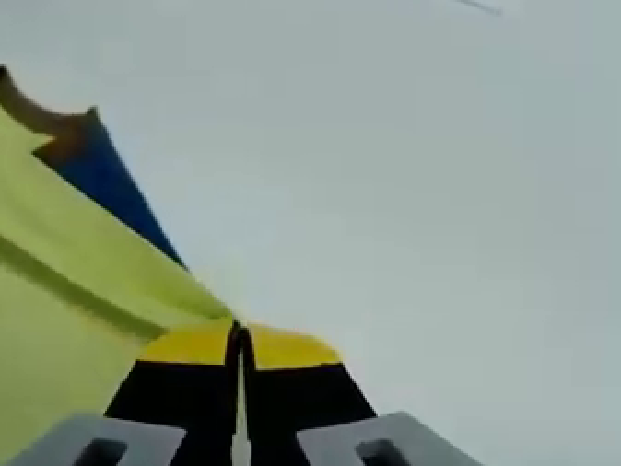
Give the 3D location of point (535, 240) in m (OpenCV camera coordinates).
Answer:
(0.105, 0.009, 0.162)

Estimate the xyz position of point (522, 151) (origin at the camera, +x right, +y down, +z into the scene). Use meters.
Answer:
(0.116, -0.037, 0.186)

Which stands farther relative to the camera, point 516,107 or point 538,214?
point 516,107

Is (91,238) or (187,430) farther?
(91,238)

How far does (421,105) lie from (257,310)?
0.136m

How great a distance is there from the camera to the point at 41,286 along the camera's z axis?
136 mm

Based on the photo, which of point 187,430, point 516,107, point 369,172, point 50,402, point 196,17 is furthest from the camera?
point 196,17

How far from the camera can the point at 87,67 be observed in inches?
8.23

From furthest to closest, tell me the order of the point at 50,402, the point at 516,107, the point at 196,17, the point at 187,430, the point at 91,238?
the point at 196,17 → the point at 516,107 → the point at 91,238 → the point at 50,402 → the point at 187,430

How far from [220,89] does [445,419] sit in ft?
0.635

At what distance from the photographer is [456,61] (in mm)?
219

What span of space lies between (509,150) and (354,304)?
118 millimetres

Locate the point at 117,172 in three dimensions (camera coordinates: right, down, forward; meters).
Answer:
(-0.089, -0.026, 0.164)

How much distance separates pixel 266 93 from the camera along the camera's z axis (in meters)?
0.199

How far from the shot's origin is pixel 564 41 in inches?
9.53

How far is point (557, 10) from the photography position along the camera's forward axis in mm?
268

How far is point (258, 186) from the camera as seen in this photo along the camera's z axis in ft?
0.561

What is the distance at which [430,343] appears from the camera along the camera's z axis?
14.1cm

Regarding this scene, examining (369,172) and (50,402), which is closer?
(50,402)

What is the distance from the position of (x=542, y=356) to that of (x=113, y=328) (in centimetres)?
17.1

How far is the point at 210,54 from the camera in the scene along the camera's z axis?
215mm

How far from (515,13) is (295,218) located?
10.28 inches

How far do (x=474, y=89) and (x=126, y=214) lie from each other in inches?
7.88
